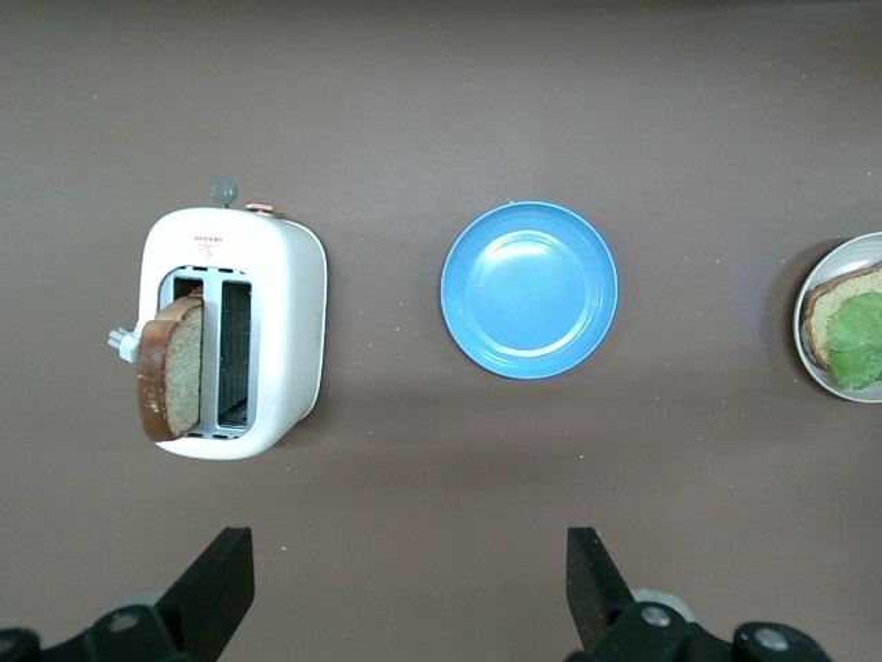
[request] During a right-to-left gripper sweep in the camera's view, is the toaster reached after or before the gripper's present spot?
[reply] after
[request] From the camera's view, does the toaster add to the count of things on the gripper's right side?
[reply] no
